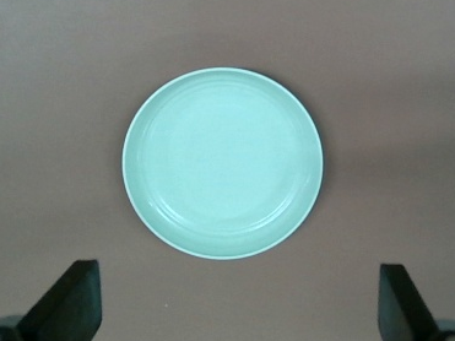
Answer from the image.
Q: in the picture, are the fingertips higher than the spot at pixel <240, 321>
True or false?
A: True.
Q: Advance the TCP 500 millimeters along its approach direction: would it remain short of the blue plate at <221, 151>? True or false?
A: false
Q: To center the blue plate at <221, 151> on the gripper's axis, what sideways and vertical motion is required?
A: Shift 0.042 meters left and 0.030 meters down.
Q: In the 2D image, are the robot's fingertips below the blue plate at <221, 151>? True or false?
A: True.
